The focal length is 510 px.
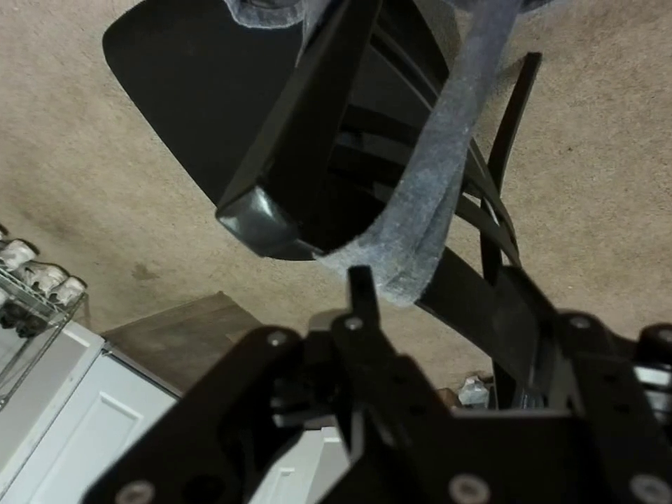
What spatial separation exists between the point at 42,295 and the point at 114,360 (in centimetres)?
69.1

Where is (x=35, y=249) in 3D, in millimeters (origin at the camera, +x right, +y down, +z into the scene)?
(-1309, -11, 2266)

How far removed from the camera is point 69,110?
1.513 metres

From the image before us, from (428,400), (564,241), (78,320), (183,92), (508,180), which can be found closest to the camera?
(428,400)

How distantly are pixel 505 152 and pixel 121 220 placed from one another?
1.486 meters

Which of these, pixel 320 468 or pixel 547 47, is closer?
pixel 547 47

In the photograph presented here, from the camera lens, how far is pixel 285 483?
2.906m

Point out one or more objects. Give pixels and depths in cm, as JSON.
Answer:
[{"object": "handle", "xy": [282, 140], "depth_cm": 19.2}]

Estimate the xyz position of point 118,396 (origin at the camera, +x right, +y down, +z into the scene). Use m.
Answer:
(-1.199, 0.799, 2.859)

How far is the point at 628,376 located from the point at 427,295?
13.0 cm

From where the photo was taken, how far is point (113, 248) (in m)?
2.060

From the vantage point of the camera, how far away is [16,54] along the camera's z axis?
1.410 meters

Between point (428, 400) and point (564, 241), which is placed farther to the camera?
point (564, 241)

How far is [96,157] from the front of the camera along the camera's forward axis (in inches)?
64.66

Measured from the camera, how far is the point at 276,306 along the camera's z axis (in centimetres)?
203.5

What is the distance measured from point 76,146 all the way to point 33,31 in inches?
14.93

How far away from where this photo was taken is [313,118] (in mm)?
212

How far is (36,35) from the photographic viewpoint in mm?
1337
